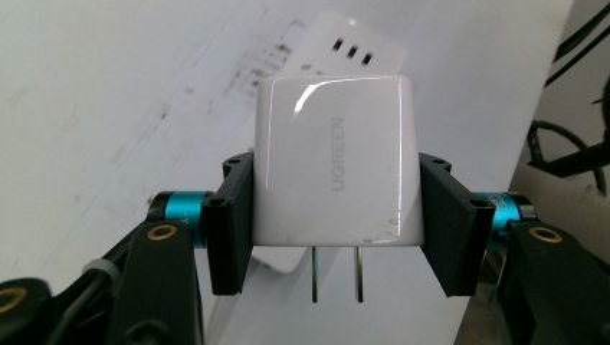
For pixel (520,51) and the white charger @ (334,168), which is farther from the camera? Pixel (520,51).
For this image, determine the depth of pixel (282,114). About 3.9 in.
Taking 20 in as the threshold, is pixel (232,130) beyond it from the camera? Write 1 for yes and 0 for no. 0
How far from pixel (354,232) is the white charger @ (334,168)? About 0.8 in.
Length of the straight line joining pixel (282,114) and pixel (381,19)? About 10.5 in.
